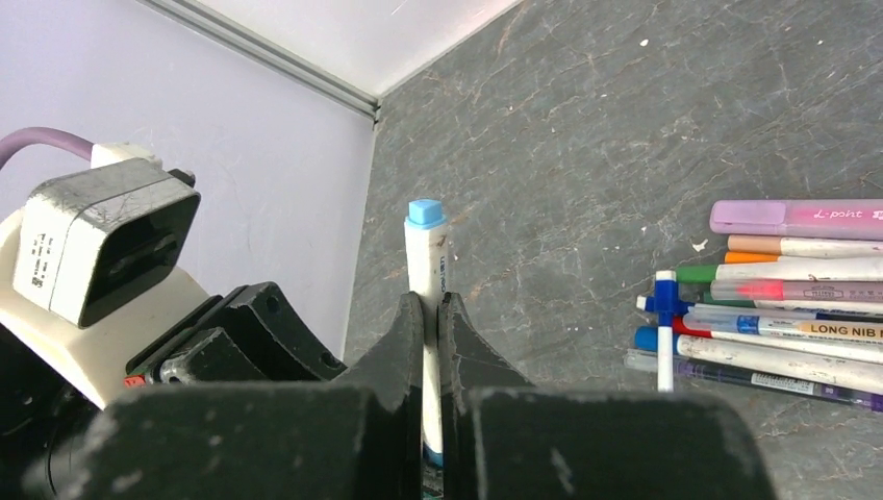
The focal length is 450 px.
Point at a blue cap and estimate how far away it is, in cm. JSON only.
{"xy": [427, 218], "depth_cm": 13.6}
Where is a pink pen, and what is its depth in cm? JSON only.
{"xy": [848, 219], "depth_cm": 25.6}
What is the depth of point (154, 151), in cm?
61.4
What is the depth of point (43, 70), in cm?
54.5
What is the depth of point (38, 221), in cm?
12.5
